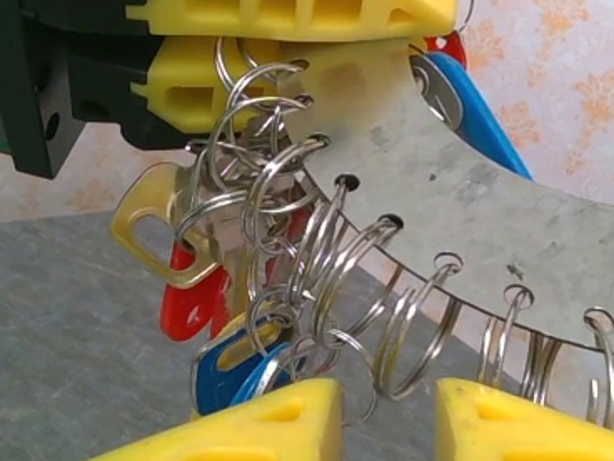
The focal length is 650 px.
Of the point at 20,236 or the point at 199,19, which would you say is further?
the point at 20,236

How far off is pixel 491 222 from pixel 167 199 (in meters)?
0.068

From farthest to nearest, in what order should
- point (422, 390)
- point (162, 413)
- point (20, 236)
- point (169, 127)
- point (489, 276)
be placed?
1. point (20, 236)
2. point (422, 390)
3. point (162, 413)
4. point (169, 127)
5. point (489, 276)

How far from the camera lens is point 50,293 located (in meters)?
0.584

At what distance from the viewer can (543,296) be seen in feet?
0.302

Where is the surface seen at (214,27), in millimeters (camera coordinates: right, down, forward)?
(-17, -37, 120)

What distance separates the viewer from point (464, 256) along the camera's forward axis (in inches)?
3.85

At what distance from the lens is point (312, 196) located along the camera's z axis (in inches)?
4.47

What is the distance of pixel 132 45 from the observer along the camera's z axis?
130mm

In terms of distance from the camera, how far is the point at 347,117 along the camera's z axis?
11.9 centimetres

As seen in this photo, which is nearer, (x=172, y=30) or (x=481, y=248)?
(x=481, y=248)

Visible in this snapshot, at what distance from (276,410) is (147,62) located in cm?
7.5

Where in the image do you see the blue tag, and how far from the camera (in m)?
[483, 117], 0.128 m

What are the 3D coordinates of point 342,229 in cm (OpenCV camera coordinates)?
(0.6, 0.0, 10.9)

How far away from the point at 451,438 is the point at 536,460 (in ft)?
0.033

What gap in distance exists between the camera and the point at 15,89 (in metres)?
0.132

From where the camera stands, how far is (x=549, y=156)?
60.5cm

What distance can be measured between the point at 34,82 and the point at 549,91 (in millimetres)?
556
